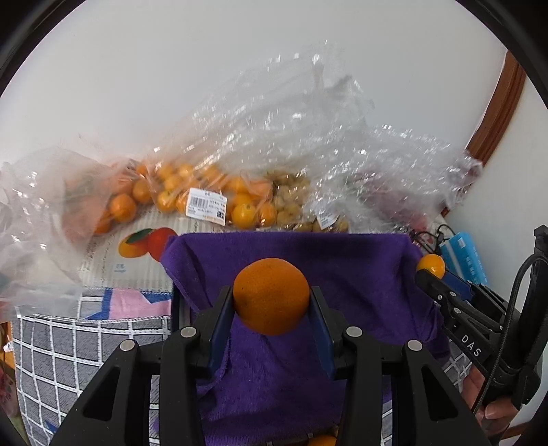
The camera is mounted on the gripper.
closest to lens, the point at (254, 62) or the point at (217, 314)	the point at (217, 314)
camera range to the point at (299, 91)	185 mm
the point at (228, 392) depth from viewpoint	155 mm
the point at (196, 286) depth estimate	198 mm
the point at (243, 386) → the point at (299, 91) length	302 mm
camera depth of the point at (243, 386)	163 mm
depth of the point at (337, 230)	283 mm
